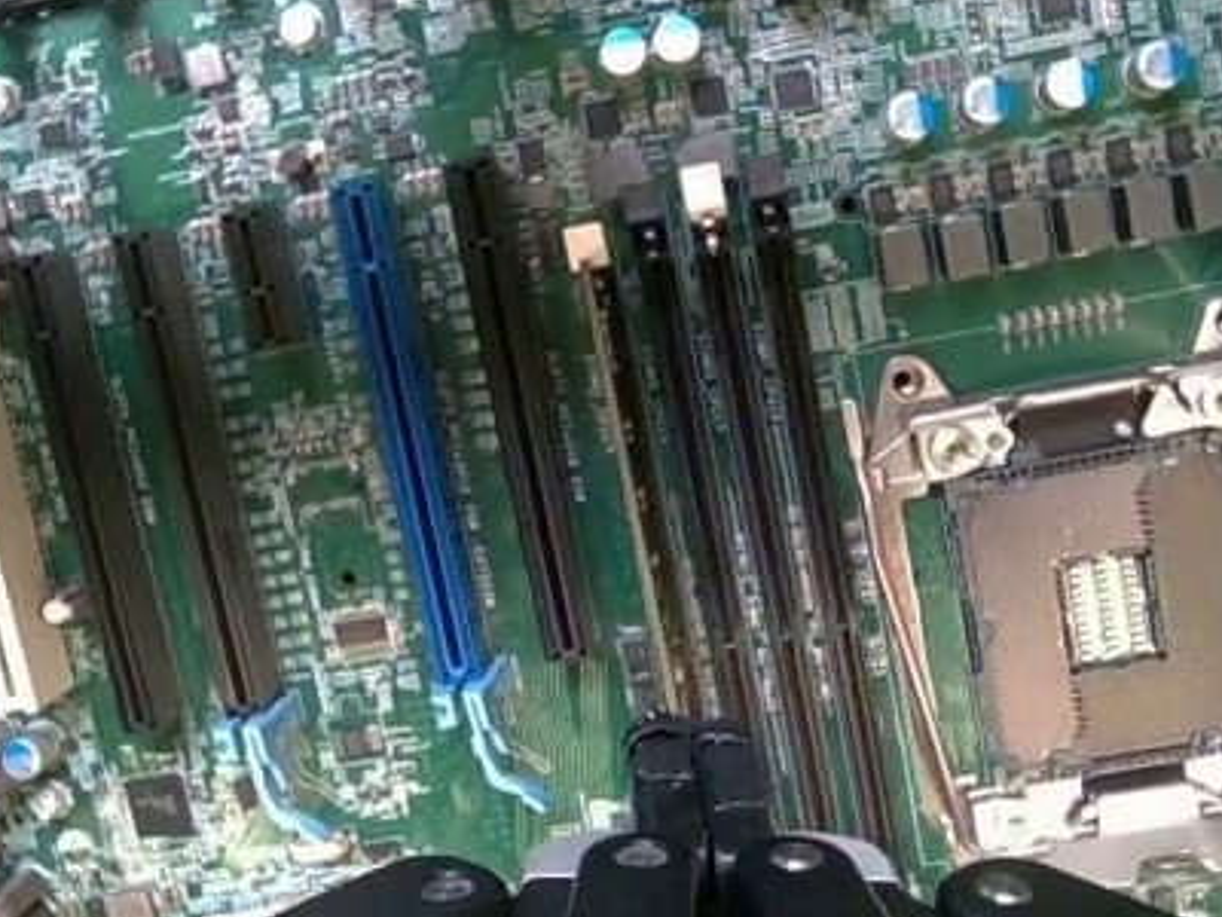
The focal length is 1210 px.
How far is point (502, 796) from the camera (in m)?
0.23
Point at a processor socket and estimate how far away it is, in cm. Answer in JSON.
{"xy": [1116, 588], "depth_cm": 21.4}
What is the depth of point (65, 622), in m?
0.23
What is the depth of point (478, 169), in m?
0.20
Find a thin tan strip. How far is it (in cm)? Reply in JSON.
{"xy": [621, 466], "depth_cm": 21.5}
